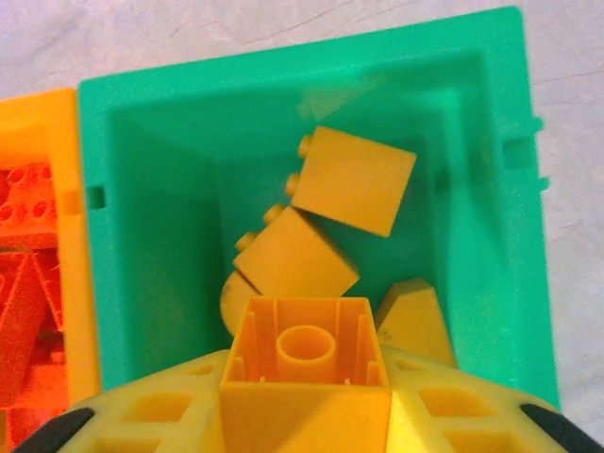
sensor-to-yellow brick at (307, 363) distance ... 7.9 cm.
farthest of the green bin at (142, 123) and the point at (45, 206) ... The point at (45, 206).
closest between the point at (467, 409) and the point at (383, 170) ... The point at (467, 409).
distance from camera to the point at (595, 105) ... 15.1 cm.
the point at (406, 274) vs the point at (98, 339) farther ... The point at (406, 274).
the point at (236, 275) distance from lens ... 14.4 cm.
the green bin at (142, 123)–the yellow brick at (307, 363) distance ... 8.8 cm.
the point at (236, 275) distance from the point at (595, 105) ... 16.2 cm.
